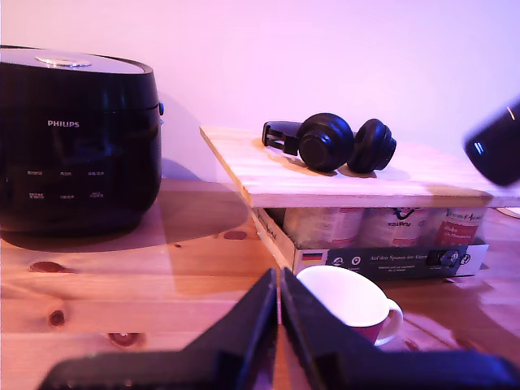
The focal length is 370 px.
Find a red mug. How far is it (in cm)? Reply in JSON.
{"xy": [348, 304], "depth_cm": 32.2}
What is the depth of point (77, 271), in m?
0.43
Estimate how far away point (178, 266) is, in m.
0.47
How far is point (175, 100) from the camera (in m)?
0.68
